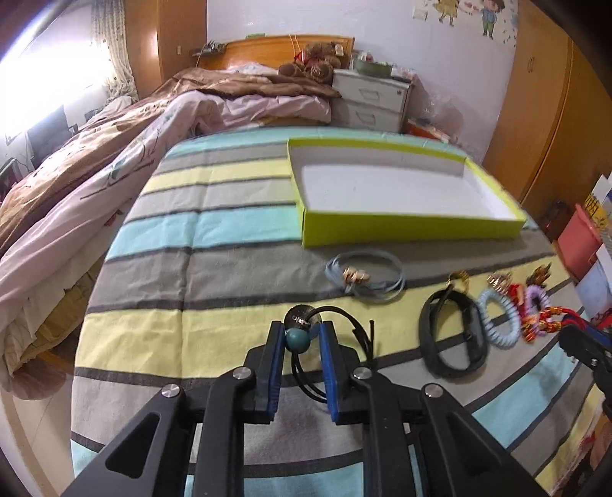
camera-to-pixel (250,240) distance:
181 mm.
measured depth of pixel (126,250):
167 mm.
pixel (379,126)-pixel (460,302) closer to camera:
Pixel (460,302).
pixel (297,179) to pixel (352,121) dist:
1123 mm.
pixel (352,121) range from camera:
1077 mm.
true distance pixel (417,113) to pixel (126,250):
1653 mm.
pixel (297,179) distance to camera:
241 mm.
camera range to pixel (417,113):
1150 mm.
